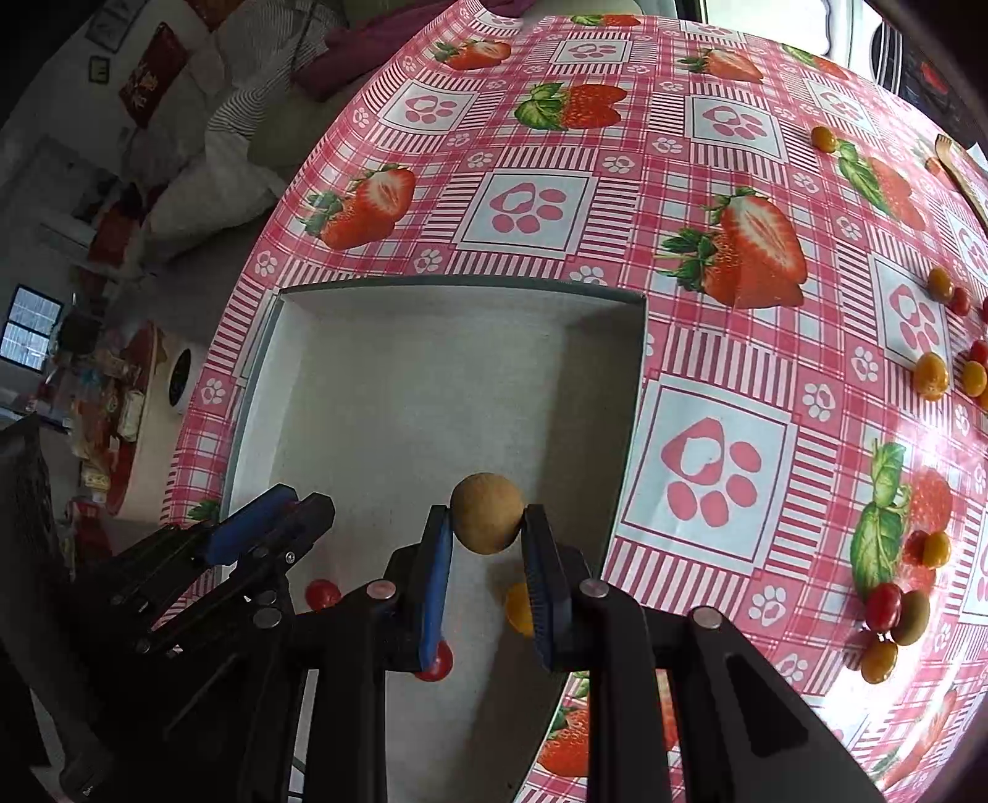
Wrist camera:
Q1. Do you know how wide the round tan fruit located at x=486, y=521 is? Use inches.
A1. Approximately 0.9 in.

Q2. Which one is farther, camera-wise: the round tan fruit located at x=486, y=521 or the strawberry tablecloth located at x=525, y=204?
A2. The strawberry tablecloth is the more distant one.

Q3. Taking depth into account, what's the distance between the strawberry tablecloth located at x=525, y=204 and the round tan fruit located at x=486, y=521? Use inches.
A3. About 7.2 in apart.

